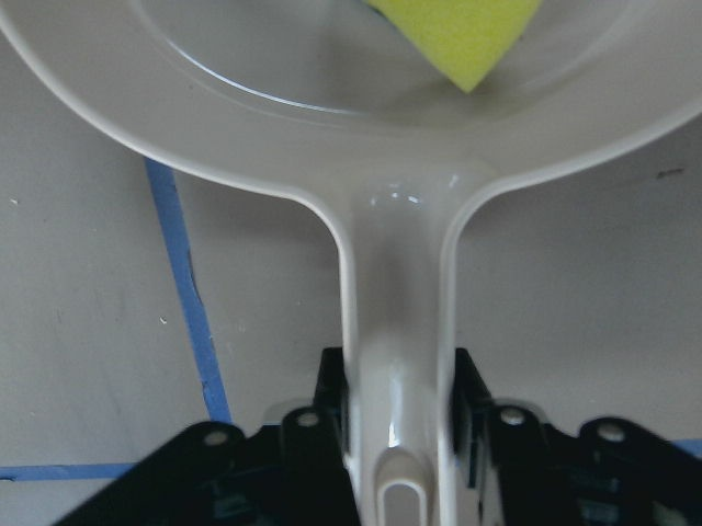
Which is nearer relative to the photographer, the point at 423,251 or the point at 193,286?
the point at 423,251

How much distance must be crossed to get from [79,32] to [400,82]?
0.100 m

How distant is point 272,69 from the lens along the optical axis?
17.9 cm

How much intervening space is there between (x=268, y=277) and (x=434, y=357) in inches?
3.73

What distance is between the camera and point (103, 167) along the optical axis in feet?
0.660

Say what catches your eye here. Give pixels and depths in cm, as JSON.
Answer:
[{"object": "handle", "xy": [397, 363], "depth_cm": 15.6}]

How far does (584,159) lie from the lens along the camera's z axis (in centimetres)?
13.5

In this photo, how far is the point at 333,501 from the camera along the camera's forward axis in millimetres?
83

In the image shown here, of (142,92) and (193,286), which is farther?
(193,286)

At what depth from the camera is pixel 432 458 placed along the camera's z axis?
150 mm

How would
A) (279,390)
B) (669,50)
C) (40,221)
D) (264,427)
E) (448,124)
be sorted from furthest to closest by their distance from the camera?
(279,390) → (40,221) → (448,124) → (669,50) → (264,427)

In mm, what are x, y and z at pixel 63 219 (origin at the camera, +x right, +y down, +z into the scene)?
(-122, -17, 210)

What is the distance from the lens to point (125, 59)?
15.6cm

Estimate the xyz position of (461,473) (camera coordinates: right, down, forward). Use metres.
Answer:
(0.026, 0.056, 0.134)

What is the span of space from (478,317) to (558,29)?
0.382 ft

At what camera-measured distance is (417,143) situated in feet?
0.553

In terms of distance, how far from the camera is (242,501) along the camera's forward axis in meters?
0.098

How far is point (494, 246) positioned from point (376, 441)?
0.317ft
